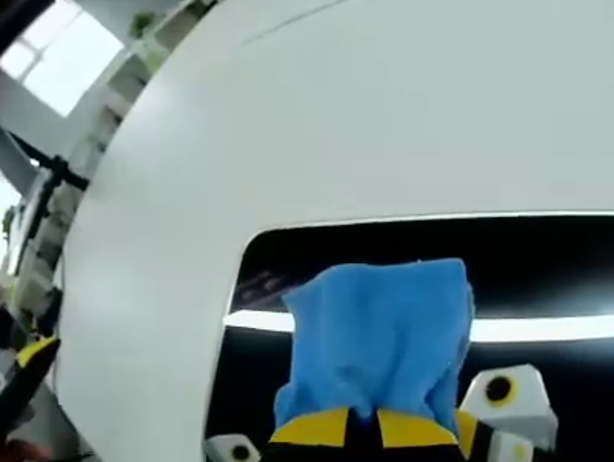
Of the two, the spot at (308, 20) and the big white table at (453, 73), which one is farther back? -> the spot at (308, 20)
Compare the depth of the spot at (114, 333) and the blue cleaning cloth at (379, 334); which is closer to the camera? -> the blue cleaning cloth at (379, 334)
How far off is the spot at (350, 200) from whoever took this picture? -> 7.5 in
